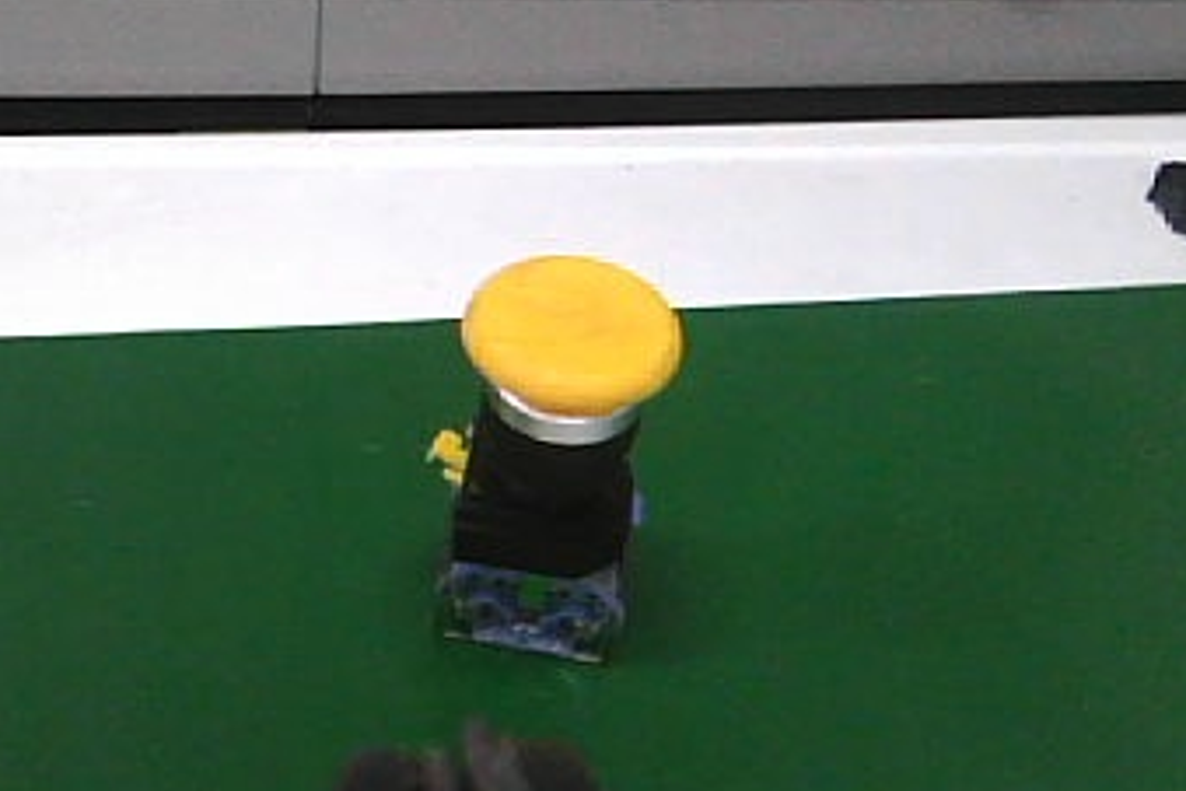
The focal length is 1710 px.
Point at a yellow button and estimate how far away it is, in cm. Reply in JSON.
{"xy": [572, 334], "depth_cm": 28.8}
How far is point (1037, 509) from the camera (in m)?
0.379
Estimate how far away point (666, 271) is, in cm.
54.2
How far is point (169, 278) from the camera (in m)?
0.520
